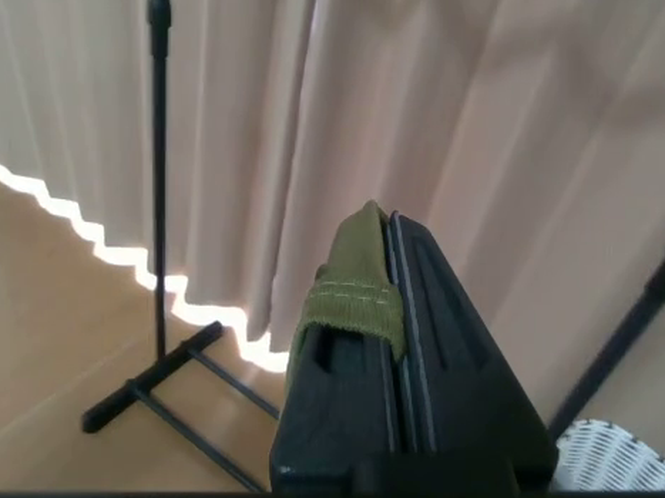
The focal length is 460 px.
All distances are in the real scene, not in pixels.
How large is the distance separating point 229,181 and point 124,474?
24.76 inches

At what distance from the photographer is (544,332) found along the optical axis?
832 mm

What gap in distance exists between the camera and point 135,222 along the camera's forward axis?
1.26 meters

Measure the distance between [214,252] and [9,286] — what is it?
56.7 cm

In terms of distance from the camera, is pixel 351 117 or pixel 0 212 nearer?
pixel 351 117

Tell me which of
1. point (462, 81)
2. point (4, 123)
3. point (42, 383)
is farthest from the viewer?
point (4, 123)

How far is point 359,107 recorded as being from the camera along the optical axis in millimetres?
821

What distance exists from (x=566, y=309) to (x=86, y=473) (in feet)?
3.08

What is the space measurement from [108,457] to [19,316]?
0.48 metres

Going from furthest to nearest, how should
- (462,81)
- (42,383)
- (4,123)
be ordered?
(4,123) → (42,383) → (462,81)

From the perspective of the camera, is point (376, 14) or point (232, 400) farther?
point (232, 400)

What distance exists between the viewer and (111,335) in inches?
45.13

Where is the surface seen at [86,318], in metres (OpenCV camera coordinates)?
(-0.620, 0.175, 1.180)

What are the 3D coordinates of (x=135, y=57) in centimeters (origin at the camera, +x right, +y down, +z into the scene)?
(-41.6, -40.7, 98.9)

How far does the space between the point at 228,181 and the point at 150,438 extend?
22.38 inches

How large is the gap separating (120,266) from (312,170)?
73.2 centimetres

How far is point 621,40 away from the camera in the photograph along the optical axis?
59.2 centimetres

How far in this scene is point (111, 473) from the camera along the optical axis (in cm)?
88.9

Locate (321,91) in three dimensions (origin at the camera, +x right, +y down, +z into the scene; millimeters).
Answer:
(-19, -280, 823)

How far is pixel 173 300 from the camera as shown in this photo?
1262 mm

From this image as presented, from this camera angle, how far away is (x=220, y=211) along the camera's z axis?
1.10 metres

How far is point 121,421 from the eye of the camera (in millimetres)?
975
